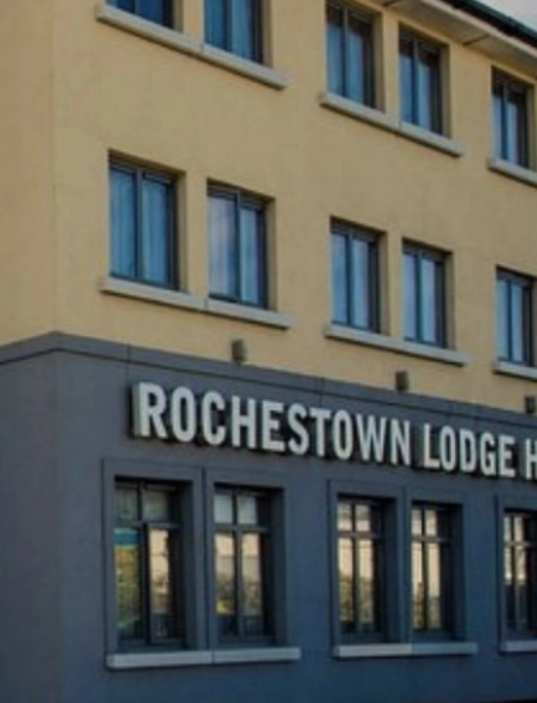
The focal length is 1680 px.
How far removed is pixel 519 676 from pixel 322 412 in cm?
546

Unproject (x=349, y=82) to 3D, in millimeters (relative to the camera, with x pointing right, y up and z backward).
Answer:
(1047, 3467, -21552)

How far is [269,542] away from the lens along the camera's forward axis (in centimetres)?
1945

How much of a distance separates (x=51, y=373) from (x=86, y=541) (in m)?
1.73

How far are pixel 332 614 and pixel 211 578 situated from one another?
215 cm

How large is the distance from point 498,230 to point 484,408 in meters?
2.61

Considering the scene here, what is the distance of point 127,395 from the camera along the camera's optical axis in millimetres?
17574

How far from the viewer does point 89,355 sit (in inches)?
677

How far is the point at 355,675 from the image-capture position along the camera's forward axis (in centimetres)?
2011

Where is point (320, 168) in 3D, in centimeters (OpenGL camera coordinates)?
(63, 224, -2052)

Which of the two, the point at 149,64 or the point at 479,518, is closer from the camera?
the point at 149,64

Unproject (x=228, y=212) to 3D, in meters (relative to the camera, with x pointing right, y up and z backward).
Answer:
(-0.47, 1.61, -19.35)

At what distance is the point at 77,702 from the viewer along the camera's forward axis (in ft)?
54.3

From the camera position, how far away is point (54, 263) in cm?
1695

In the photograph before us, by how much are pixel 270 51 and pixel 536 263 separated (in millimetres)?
6288

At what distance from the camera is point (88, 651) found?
1677 centimetres

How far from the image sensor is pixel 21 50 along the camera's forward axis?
1755cm

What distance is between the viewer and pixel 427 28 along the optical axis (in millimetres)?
22658

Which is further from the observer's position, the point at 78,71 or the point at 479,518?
the point at 479,518

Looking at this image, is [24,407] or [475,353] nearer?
[24,407]

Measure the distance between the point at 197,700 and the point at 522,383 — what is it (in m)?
8.08
